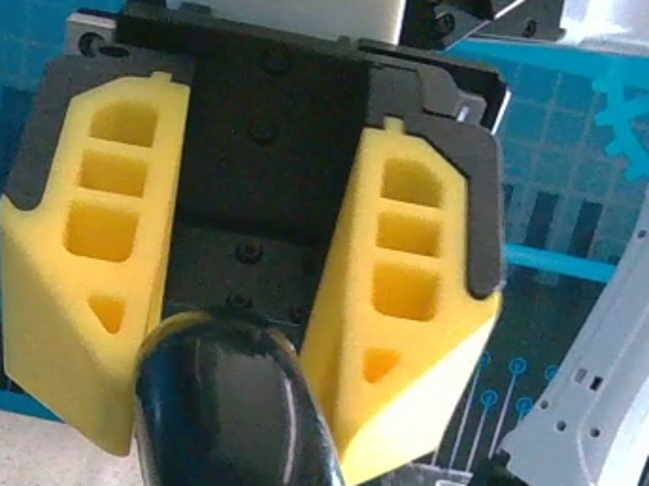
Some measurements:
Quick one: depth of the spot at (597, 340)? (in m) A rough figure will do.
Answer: 0.41 meters.
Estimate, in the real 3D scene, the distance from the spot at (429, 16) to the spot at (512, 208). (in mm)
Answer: 501 millimeters.
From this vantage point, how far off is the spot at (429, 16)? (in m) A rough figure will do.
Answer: 0.23 meters.
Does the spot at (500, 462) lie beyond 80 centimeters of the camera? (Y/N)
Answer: N.
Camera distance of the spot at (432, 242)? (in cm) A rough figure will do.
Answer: 13 centimeters.
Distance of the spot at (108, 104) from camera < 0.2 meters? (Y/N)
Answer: Y.
